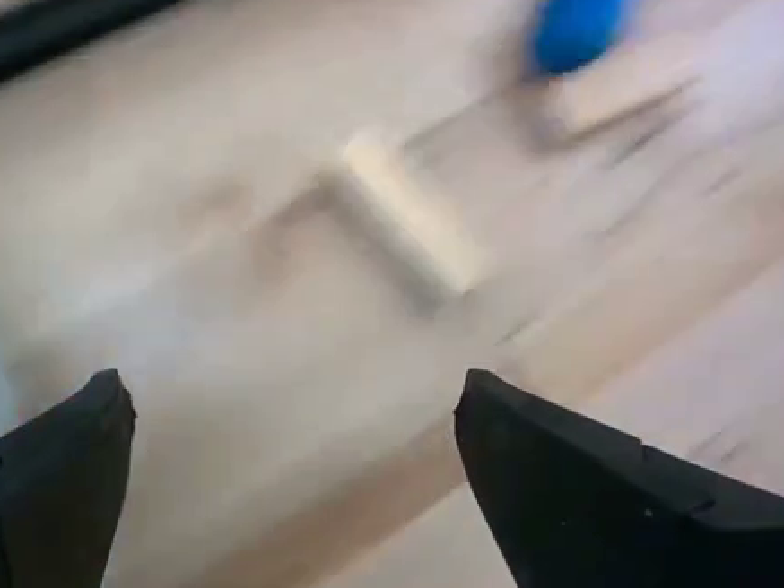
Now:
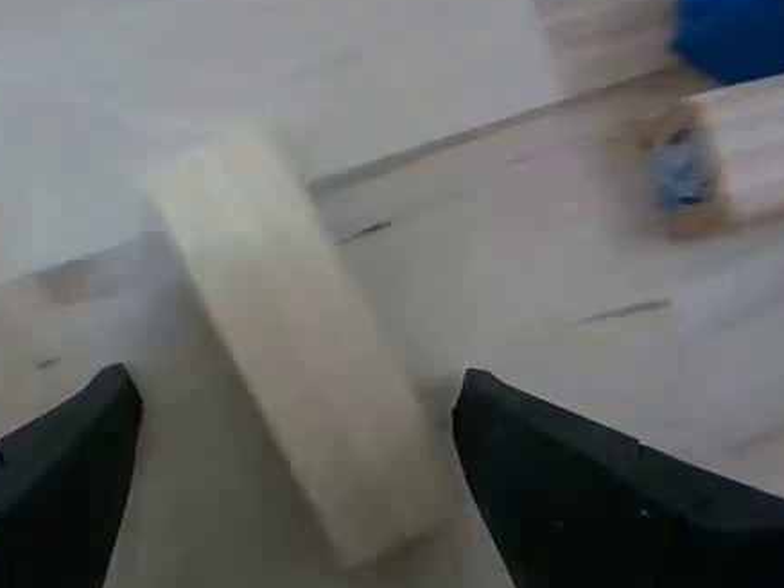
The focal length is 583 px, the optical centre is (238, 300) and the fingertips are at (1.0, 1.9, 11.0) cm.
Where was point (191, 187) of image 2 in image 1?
[353, 166]
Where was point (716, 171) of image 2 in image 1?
[571, 111]
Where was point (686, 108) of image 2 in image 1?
[555, 85]
